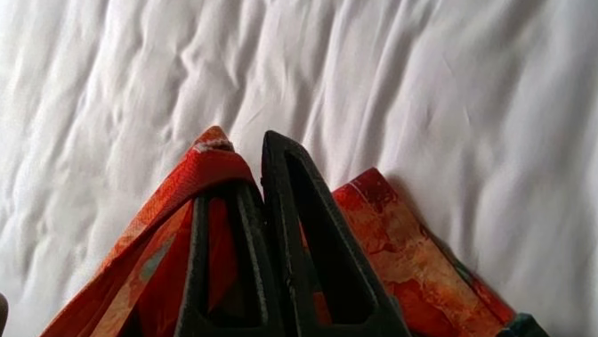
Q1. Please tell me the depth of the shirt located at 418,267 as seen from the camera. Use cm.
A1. About 32.7 cm.

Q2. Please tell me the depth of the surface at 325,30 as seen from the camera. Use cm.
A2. About 39.6 cm.

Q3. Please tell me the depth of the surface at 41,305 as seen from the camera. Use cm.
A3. About 54.3 cm.

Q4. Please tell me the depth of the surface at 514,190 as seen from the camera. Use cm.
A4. About 31.9 cm.

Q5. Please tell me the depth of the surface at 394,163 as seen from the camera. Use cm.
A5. About 35.9 cm.

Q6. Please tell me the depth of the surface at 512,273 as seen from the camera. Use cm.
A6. About 31.4 cm.

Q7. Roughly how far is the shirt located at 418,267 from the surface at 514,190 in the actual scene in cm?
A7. About 6.4 cm.

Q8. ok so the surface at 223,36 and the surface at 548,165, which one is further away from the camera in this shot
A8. The surface at 223,36.

